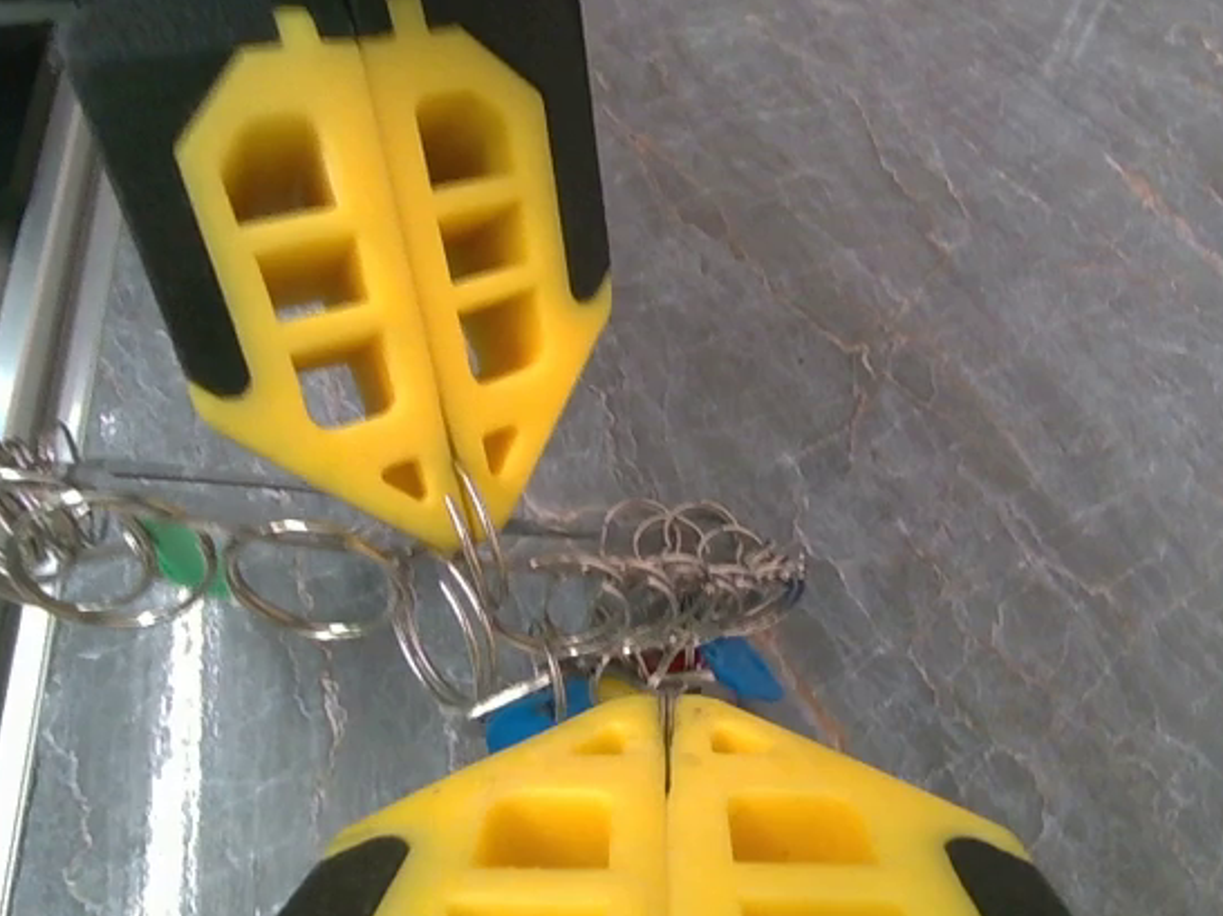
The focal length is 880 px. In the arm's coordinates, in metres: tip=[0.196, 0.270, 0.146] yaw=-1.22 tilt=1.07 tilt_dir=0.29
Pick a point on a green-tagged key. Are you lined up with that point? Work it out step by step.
Green-tagged key: pixel (171, 556)
Going straight down, the gripper lands at: (616, 892)
Gap right in the image ≈ -0.123 m
Gap up in the image ≈ 0.078 m
Image right, in the arm's axes = (cos(yaw), sin(yaw)) = (cos(-1.22), sin(-1.22)) = (0.344, -0.939)
Image up, in the arm's axes = (-sin(yaw), cos(yaw)) = (0.939, 0.344)
Move = gap right · image right + gap up · image up = -0.123 · (0.344, -0.939) + 0.078 · (0.939, 0.344) = (0.031, 0.142) m
Target = tip + move = (0.196, 0.270) + (0.031, 0.142) = (0.227, 0.412) m
Distance to move = √(0.031² + 0.142²) = 0.145 m
Lined up (within 0.02 m)? 0.145 ≥ 0.02, so no
